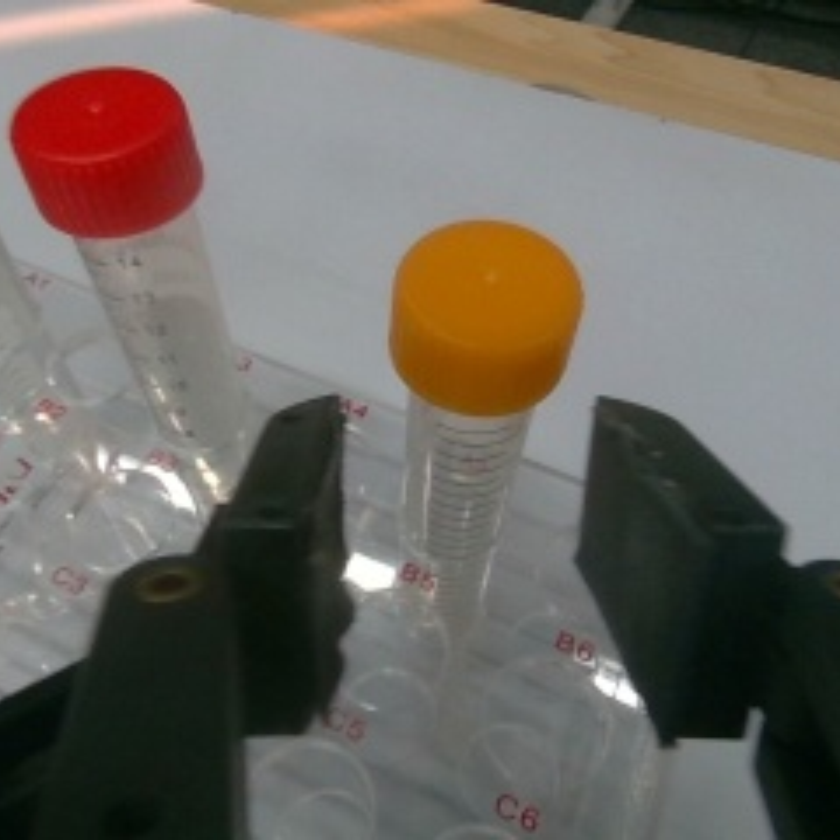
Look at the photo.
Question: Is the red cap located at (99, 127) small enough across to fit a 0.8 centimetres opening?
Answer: No.

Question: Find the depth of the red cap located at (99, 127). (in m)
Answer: 0.088 metres from the camera.

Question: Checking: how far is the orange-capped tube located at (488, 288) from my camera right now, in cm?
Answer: Roughly 8.1 centimetres from the viewpoint.

